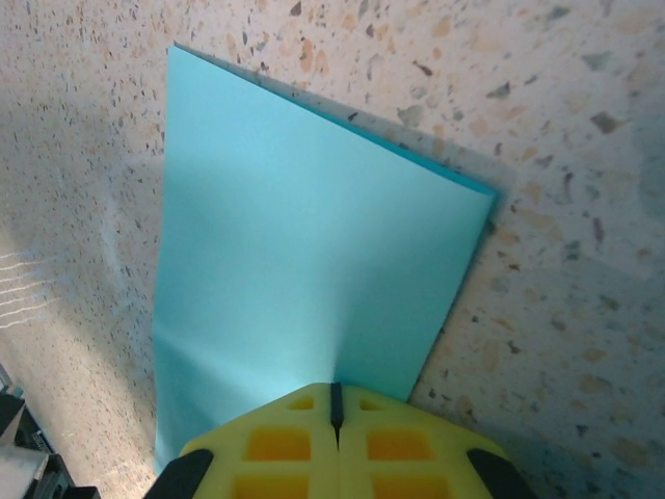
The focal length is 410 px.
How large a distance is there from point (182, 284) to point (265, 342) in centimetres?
4.2

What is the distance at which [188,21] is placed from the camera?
99mm

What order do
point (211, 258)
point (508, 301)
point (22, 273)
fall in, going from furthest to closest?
point (22, 273), point (211, 258), point (508, 301)

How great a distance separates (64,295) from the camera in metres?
0.234

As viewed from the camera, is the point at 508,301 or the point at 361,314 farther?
the point at 361,314

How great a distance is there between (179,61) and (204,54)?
0.037 feet

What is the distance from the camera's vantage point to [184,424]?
0.525ft

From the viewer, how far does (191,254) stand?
0.124 m

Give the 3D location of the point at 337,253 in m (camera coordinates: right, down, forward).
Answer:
(0.001, 0.000, 0.084)

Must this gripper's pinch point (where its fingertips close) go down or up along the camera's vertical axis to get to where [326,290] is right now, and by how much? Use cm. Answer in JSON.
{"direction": "up", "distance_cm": 2.7}

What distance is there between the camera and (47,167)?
0.201m

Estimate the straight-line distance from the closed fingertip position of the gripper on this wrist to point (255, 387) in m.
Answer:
0.035

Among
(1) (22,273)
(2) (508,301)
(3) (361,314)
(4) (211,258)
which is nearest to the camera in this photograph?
(2) (508,301)

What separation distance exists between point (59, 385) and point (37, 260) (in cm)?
10.7

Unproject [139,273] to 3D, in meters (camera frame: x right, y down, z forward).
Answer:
(-0.074, 0.008, 0.154)

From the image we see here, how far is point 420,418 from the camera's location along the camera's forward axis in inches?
2.83

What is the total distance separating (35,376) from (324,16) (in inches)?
16.88

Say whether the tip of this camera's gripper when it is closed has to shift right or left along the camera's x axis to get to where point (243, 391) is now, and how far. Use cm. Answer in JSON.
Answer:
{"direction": "left", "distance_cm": 2.9}

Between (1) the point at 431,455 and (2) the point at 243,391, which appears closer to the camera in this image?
(1) the point at 431,455

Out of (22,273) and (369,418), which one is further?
(22,273)

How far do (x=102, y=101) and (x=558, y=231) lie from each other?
0.150m

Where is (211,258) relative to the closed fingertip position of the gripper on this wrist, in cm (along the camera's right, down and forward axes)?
(-3.7, -3.3, 2.4)

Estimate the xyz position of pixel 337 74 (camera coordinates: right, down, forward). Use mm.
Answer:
(1, -33, 74)

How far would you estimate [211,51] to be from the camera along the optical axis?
0.096 m

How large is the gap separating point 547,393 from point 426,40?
5.7 centimetres

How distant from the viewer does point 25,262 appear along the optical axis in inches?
11.11

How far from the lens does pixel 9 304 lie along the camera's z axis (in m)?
0.367
